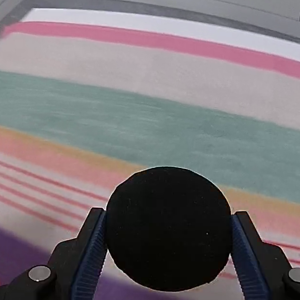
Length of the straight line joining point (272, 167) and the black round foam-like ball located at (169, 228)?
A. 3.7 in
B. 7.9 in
B.
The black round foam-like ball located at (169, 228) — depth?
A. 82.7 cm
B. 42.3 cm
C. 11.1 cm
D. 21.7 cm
C.
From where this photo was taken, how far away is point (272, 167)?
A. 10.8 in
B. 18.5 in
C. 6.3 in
A.
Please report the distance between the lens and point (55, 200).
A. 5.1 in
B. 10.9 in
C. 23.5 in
B.
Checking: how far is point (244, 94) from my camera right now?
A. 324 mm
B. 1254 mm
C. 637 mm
A.
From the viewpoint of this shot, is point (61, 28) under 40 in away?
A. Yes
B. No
A.
